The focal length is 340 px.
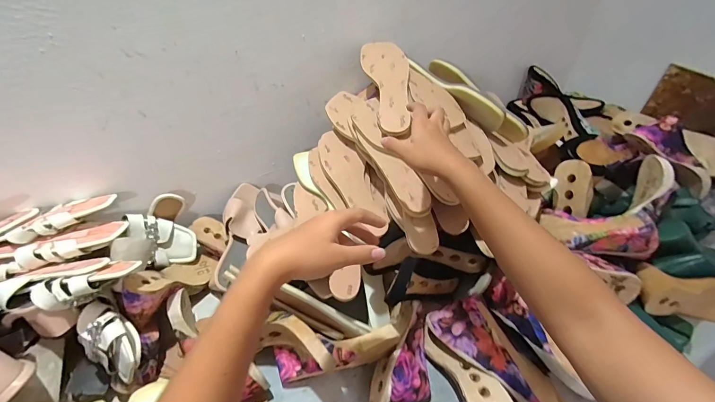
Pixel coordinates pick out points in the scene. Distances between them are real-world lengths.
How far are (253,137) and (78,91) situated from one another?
0.295 meters

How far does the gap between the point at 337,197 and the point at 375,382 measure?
314 millimetres

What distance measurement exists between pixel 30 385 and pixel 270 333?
13.67 inches

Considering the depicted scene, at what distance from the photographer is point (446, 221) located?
1.906ft

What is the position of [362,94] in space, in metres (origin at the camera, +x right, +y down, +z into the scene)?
(0.012, -0.226, 0.723)

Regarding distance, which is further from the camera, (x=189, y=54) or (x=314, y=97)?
(x=314, y=97)

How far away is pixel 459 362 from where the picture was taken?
55.6cm

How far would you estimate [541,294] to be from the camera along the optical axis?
0.334 meters

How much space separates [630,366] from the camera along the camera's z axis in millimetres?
262

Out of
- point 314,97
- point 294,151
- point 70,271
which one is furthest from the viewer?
point 294,151

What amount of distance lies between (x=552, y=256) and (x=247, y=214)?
0.599 m

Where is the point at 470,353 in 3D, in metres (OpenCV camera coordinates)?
(0.179, 0.242, 0.541)

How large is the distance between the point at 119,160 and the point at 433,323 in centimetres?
63.9

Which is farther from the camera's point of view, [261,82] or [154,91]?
[261,82]

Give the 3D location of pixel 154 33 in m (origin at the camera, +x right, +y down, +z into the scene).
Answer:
(-0.320, -0.264, 0.536)

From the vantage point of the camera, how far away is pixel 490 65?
105.1 centimetres

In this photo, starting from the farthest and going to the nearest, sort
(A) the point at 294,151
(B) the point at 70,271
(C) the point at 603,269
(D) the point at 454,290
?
(A) the point at 294,151 > (D) the point at 454,290 > (C) the point at 603,269 > (B) the point at 70,271

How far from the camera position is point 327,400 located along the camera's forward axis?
56.1 centimetres

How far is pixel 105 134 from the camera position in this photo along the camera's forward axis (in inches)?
23.16

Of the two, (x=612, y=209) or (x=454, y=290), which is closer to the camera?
(x=454, y=290)

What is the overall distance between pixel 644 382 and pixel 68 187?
861 mm

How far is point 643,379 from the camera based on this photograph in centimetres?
25.0

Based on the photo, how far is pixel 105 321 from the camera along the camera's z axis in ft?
1.671
